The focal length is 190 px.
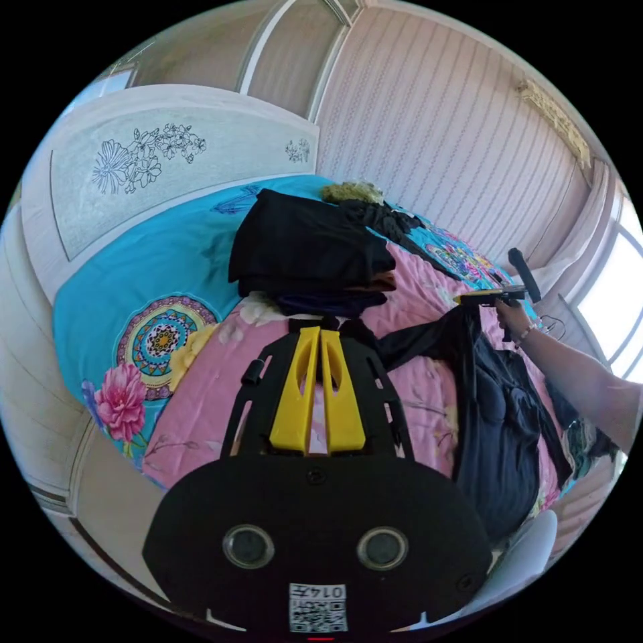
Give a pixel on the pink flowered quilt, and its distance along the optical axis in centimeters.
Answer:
(201, 395), 22.7 centimeters

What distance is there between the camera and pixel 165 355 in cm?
25.0

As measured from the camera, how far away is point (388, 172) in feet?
4.791

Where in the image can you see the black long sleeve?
(499, 416)

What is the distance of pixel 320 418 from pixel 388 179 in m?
2.188

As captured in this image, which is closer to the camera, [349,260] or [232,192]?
[349,260]

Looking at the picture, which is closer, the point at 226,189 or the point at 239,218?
the point at 239,218

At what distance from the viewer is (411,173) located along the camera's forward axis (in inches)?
54.55

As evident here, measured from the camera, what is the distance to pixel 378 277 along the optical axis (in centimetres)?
43.0

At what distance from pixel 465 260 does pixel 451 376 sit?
1229 millimetres

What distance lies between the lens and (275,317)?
0.344 meters

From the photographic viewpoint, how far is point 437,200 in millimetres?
1484

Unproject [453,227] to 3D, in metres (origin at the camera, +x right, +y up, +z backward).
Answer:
(1.431, 1.104, -1.608)

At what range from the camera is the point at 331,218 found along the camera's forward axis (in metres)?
0.464

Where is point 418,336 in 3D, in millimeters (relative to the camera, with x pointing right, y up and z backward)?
(207, -19, -380)

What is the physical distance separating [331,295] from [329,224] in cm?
19.4

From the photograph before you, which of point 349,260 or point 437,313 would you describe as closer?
point 349,260

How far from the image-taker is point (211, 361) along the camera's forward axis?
262 millimetres

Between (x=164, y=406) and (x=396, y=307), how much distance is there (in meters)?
0.526
